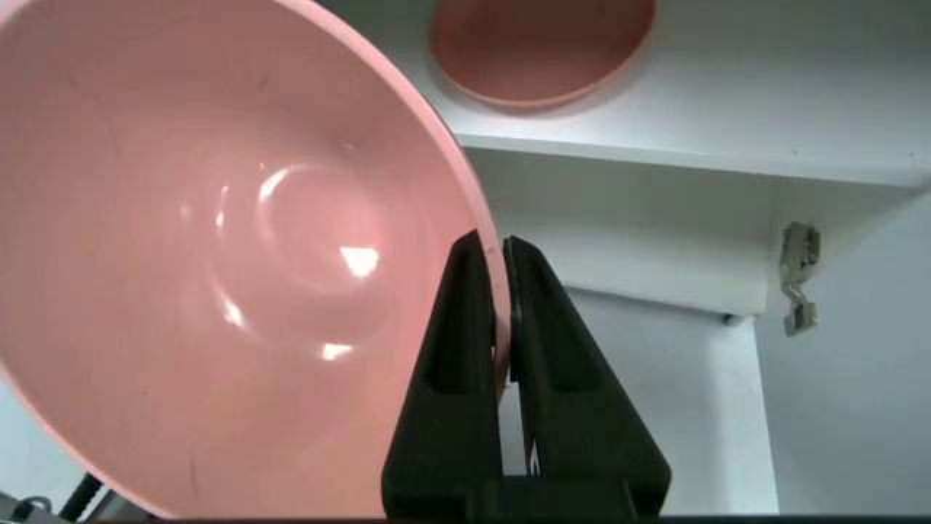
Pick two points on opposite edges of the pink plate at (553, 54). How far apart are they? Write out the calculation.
Real size ≈ 14.6 cm
Opposite edges: (434, 54), (630, 54)
Size in the image = 630 - 434 = 196 px
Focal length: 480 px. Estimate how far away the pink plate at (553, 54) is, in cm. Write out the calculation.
Distance from the camera = focal length · real size / size in the image = 480 · 14.6 / 196 = 35.8 cm
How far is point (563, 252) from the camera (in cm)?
60.6
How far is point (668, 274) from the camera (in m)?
0.569
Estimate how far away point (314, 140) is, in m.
0.150
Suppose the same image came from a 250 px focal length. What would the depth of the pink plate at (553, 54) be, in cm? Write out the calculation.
Distance from the camera = focal length · real size / size in the image = 250 · 14.6 / 196 = 18.6 cm
